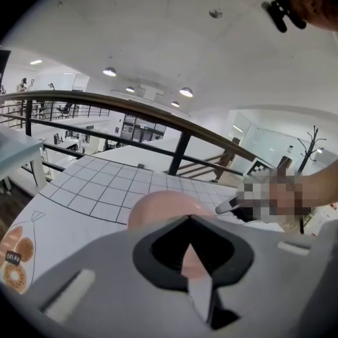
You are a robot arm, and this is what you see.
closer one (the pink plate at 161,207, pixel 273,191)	Pixel 273,191
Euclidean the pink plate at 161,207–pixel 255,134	4.69 m
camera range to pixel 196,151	2.28 m
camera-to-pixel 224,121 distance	2.82 m
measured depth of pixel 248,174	0.20 m
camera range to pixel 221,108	2.86 m
